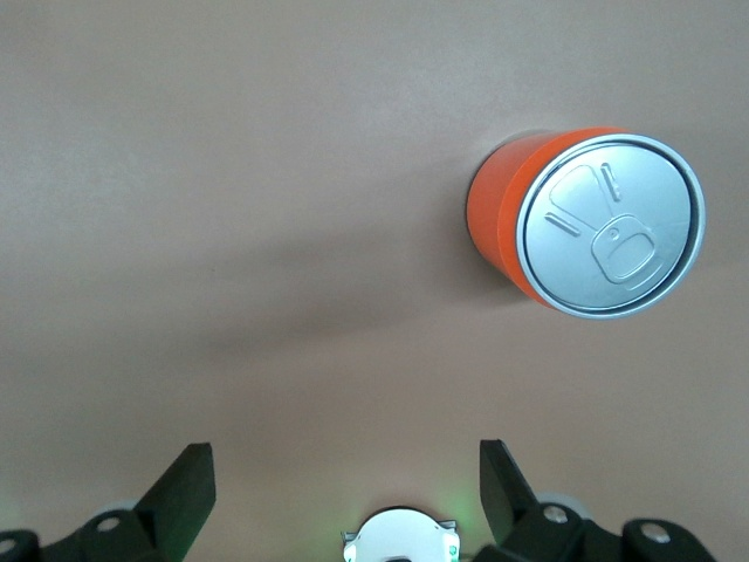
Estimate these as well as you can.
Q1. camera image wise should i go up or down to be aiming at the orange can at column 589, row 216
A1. Up

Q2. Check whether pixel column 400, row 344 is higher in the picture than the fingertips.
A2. Yes

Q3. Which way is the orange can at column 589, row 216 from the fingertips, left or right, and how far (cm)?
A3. 19.7 cm right

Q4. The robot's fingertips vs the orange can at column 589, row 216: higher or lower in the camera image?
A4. Lower

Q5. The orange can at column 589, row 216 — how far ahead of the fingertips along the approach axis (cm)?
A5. 23.7 cm

